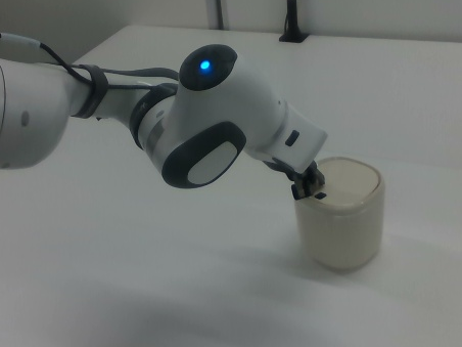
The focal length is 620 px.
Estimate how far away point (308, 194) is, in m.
0.888
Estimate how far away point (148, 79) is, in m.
0.797
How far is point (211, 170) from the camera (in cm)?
75.3
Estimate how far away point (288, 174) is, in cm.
88.0
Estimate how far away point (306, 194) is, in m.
0.889
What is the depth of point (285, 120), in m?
0.790
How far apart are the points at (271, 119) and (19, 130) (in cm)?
32.0
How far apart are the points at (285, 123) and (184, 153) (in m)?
0.147
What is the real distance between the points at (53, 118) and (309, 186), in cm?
42.4
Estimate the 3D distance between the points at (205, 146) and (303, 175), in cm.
21.5
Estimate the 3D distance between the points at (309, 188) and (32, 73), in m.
0.443
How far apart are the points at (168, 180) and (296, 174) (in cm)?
21.3
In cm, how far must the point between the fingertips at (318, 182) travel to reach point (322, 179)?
1.6
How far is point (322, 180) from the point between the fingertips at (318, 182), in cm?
1.7
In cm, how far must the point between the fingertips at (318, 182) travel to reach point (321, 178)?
1.9
